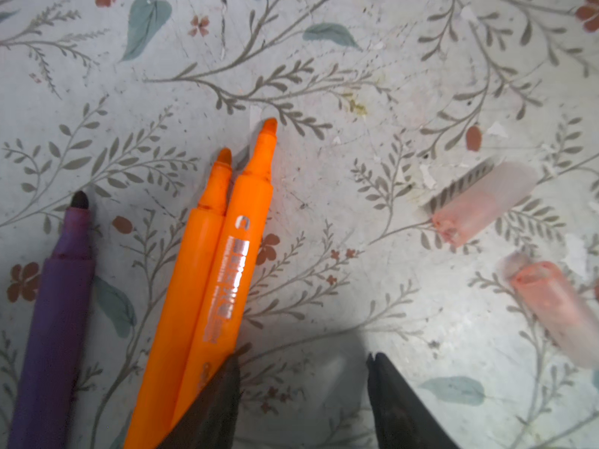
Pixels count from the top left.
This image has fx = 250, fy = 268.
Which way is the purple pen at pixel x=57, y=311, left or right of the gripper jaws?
To line up with the purple pen at pixel x=57, y=311, the gripper must shift left.

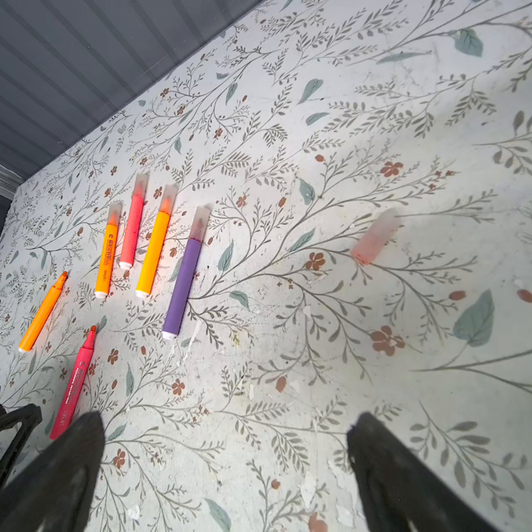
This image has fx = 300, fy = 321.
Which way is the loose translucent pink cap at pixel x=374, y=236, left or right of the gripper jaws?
To line up with the loose translucent pink cap at pixel x=374, y=236, the gripper must shift right.

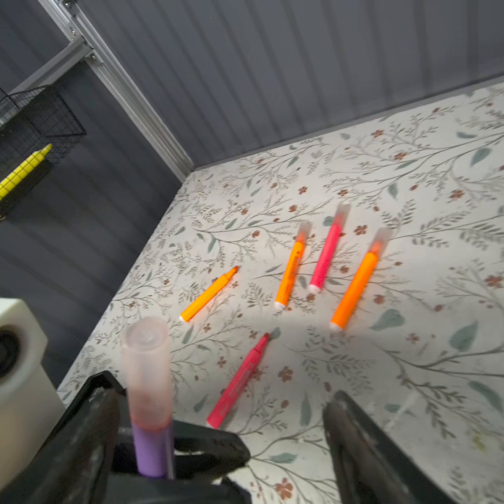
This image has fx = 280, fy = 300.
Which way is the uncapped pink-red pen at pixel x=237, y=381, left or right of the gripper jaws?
To line up with the uncapped pink-red pen at pixel x=237, y=381, the gripper must shift right.

